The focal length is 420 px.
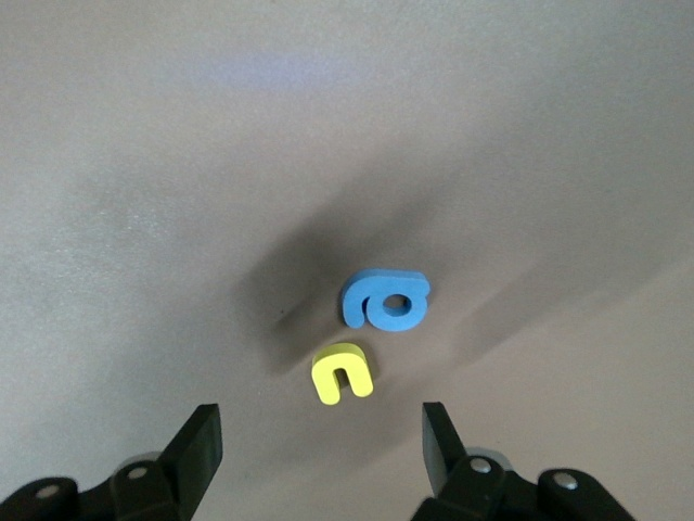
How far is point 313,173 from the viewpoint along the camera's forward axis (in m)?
0.151

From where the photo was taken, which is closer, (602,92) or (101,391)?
(602,92)

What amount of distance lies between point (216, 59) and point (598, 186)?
0.145 meters

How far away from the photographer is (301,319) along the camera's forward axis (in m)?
0.172

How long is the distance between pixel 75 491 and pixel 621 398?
0.218m

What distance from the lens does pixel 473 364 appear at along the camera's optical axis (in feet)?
0.607

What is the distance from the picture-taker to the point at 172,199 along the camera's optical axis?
15.2 centimetres

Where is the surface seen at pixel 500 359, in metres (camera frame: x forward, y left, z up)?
(0.185, -0.067, -0.043)

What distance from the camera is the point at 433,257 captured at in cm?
16.6

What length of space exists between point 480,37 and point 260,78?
0.244 feet

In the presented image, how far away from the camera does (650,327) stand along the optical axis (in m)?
0.183

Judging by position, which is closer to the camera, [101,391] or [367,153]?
[367,153]

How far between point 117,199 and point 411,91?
0.365 ft

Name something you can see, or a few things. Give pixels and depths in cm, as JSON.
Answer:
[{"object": "blue letter", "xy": [387, 301], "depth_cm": 16.9}]

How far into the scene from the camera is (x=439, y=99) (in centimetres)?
14.4

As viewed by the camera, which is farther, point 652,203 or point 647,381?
point 647,381

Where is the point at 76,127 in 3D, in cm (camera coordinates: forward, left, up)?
(14.1, 9.3, 4.6)

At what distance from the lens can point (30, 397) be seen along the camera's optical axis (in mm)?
179
